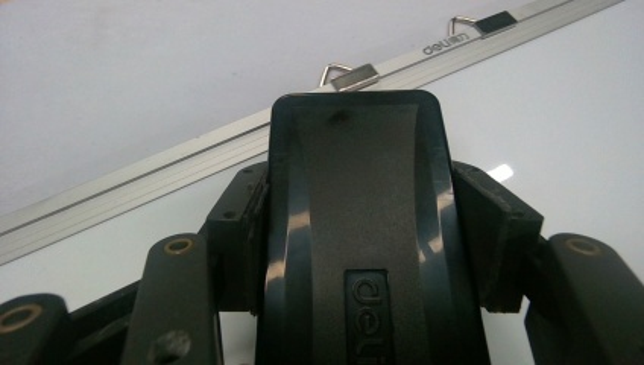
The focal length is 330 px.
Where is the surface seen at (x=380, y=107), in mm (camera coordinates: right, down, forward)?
(17, -22, 96)

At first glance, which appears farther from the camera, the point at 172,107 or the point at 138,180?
the point at 172,107

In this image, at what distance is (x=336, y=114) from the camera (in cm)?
9.5

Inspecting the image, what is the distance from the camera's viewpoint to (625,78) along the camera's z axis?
0.134m

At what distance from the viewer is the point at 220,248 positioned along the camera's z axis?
0.225 ft

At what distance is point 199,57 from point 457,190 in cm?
13.5

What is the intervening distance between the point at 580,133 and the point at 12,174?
0.740 feet

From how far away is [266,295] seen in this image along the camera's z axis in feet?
0.240

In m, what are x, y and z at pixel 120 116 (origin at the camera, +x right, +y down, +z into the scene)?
(-0.089, -0.029, 0.145)

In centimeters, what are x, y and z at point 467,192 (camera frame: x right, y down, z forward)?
(3.6, 0.2, 8.2)

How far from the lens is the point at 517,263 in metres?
0.068

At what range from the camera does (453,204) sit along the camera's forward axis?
0.083m

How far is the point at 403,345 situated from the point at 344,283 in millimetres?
17

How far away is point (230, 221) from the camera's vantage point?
67 mm

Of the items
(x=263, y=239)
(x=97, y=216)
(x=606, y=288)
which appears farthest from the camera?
(x=97, y=216)

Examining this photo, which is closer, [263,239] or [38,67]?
[263,239]

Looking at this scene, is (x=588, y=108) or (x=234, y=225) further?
(x=588, y=108)

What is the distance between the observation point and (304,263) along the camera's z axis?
75 mm

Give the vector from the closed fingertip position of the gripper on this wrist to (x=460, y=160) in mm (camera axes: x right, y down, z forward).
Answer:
(41, -16, 7)

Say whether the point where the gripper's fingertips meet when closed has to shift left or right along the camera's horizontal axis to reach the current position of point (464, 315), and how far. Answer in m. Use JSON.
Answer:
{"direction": "right", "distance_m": 0.021}

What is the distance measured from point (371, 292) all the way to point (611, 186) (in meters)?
0.104

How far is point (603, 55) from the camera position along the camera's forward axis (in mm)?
138

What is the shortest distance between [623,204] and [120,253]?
6.78 inches

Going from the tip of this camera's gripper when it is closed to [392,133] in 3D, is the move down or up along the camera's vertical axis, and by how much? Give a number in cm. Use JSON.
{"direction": "up", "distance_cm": 2.1}

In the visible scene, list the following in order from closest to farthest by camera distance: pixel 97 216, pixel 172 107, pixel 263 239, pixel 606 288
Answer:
pixel 606 288
pixel 263 239
pixel 97 216
pixel 172 107

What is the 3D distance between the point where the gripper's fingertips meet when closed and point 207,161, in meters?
0.054

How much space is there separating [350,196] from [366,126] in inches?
0.89
